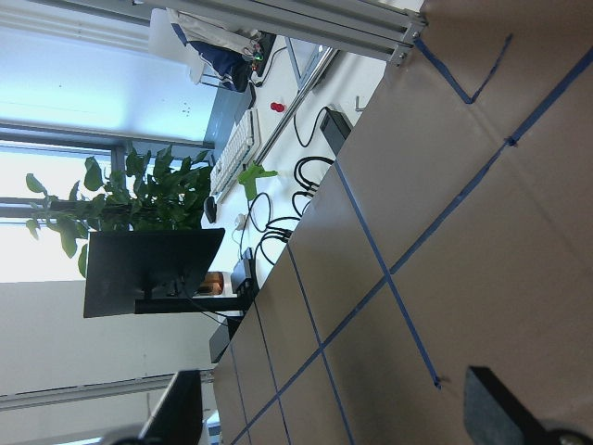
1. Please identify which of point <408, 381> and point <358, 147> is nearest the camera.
Point <408, 381>.
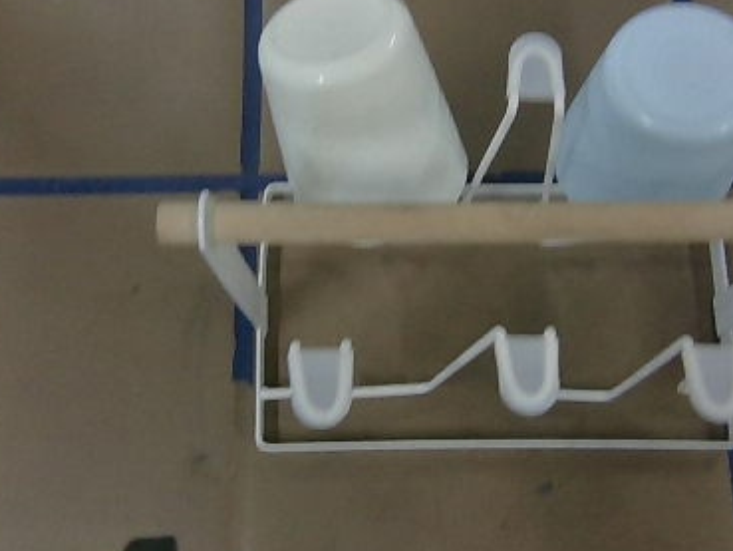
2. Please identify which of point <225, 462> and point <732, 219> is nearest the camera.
Point <732, 219>.
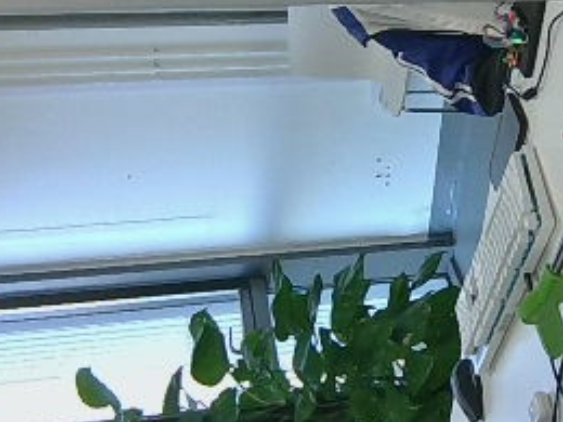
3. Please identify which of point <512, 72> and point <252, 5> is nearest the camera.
Point <252, 5>.
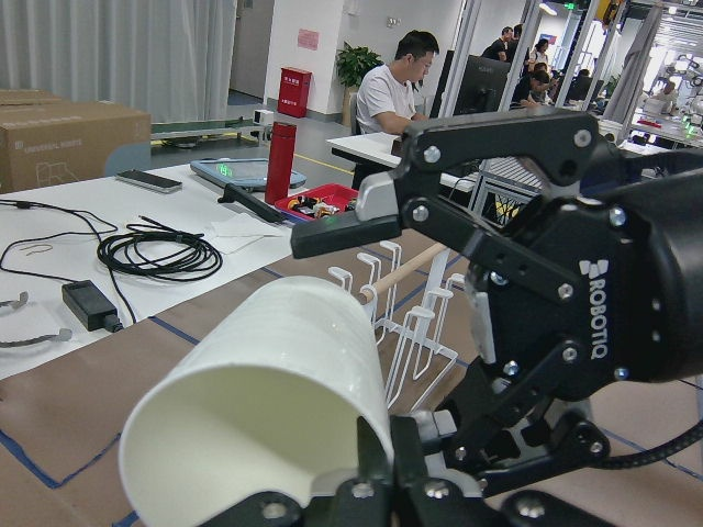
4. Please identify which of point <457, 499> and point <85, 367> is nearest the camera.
Point <457, 499>.
